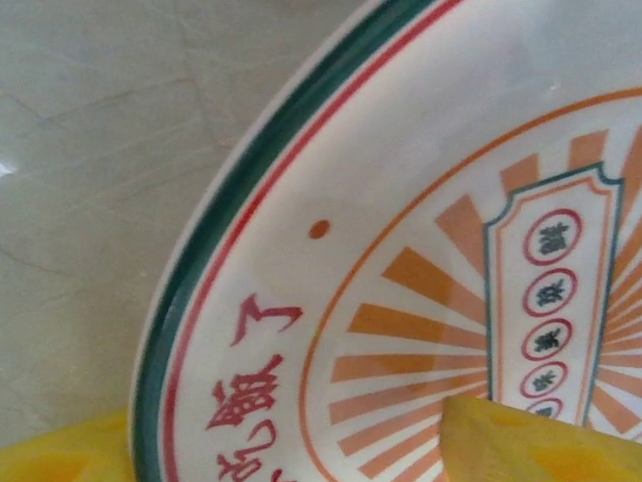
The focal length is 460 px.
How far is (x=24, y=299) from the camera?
2.75 inches

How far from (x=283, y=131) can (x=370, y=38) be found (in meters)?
0.017

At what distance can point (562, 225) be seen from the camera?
8.8cm

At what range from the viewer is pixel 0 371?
0.075 m

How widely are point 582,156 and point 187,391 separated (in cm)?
7.8

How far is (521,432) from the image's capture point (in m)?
0.073

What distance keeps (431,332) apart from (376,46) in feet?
0.178

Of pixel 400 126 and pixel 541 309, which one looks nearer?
pixel 400 126

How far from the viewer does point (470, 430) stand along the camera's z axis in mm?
79

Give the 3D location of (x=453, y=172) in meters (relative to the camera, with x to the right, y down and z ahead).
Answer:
(0.021, -0.011, 0.076)

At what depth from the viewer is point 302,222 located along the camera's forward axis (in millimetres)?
70

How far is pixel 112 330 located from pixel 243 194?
0.034 meters

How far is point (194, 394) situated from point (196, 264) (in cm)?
2.3

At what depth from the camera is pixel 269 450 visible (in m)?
0.089

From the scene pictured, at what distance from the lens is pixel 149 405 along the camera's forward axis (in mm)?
73

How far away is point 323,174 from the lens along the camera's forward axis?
0.068 m

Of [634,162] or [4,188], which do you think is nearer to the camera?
[4,188]

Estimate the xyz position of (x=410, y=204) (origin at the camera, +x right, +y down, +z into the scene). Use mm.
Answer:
(14, -6, 76)

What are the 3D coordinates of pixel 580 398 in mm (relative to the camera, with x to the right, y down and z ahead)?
(65, 39, 116)

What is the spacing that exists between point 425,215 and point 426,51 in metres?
0.026
